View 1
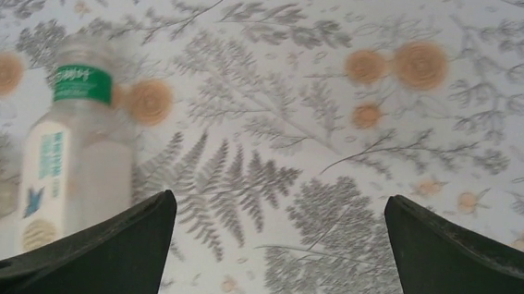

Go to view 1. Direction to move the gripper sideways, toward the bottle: left.
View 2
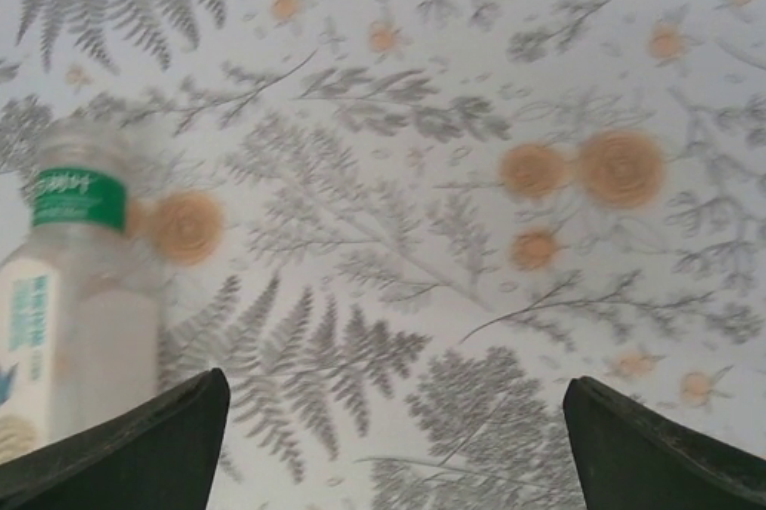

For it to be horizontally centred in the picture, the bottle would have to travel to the right.
